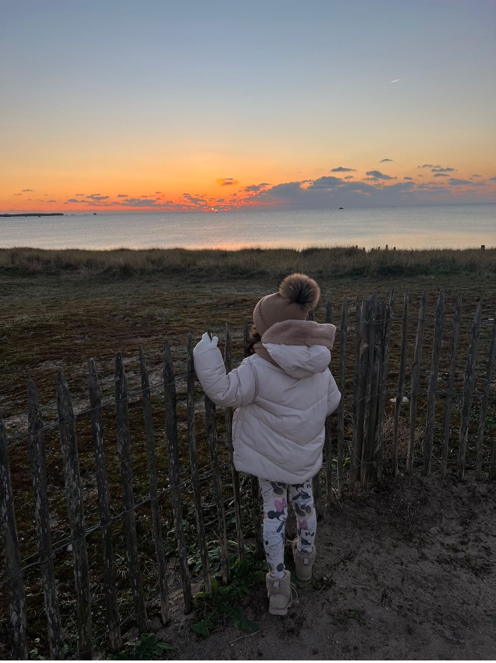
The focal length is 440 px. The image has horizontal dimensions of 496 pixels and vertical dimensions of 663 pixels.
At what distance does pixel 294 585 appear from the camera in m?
2.98

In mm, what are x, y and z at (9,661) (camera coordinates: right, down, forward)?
(-1168, 1620, 2158)

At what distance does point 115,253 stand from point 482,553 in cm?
2597

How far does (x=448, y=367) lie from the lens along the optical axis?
21.9 feet

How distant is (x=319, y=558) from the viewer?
3.25 m

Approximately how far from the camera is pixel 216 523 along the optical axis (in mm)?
3678

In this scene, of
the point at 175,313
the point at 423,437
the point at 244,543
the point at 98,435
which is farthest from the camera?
the point at 175,313

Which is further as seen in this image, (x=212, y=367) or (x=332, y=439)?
(x=332, y=439)

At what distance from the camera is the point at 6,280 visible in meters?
17.8

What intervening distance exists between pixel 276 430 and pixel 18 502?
2711 millimetres

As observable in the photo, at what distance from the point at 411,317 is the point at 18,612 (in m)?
9.35

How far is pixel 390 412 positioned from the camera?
17.6 feet

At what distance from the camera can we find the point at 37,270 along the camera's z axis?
63.9ft

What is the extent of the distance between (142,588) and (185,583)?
0.29 meters

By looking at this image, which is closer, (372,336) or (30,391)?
(30,391)

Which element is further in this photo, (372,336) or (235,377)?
(372,336)

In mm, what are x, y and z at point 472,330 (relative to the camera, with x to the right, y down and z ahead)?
(1989, -11, 3898)

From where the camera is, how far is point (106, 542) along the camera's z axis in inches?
95.4

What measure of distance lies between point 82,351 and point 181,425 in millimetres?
3678

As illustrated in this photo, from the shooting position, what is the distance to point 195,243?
228 ft

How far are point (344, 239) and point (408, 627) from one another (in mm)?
70354

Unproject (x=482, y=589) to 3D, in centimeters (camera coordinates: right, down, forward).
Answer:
(157, 173, 295)

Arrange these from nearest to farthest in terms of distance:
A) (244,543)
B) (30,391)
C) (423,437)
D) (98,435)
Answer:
(30,391) → (98,435) → (244,543) → (423,437)
